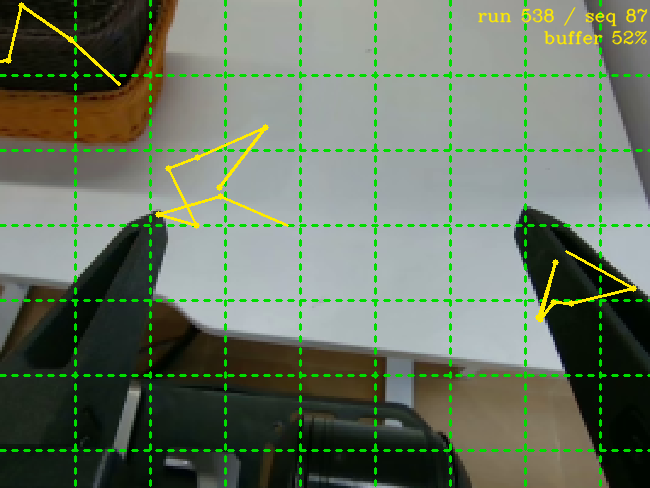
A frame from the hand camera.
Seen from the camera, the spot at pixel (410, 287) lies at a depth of 40 cm.
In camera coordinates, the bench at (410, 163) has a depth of 47 cm.
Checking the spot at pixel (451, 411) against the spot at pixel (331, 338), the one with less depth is the spot at pixel (331, 338).
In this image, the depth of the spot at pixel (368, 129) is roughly 49 cm.
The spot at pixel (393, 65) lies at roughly 54 cm from the camera.
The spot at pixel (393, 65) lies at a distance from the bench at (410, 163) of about 15 cm.
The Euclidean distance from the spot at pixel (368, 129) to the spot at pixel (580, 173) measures 21 cm.
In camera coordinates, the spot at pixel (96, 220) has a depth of 42 cm.
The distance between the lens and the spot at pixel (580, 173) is 47 cm.
